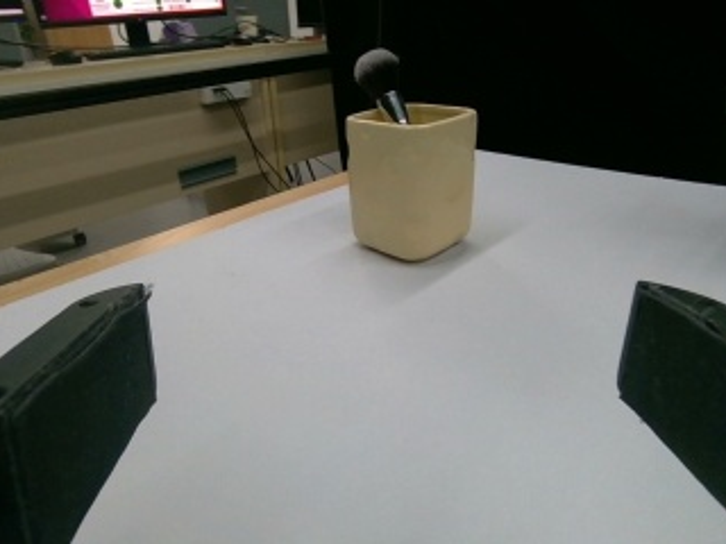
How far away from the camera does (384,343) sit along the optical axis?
1.007ft

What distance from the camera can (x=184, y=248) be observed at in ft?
1.488

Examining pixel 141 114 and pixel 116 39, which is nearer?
pixel 141 114

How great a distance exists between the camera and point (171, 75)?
111.4 cm

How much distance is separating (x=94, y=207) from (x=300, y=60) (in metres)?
0.741

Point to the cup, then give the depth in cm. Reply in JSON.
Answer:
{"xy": [411, 177], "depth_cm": 36.3}

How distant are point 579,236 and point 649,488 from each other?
0.264 meters

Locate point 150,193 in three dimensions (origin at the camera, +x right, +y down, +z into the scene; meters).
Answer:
(-0.660, -0.244, 1.490)

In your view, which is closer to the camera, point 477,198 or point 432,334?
point 432,334

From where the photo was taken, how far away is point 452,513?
0.201 metres

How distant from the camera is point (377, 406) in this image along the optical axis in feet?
0.842

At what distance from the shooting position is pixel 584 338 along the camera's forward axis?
0.304 metres

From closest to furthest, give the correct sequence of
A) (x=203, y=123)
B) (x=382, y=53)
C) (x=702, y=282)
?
1. (x=702, y=282)
2. (x=382, y=53)
3. (x=203, y=123)

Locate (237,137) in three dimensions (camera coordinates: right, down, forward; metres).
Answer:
(-0.421, -0.451, 1.618)

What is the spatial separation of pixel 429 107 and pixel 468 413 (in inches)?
10.56

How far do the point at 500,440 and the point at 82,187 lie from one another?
143.9 cm

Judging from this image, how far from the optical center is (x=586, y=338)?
0.303m

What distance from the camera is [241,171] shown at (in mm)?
1680
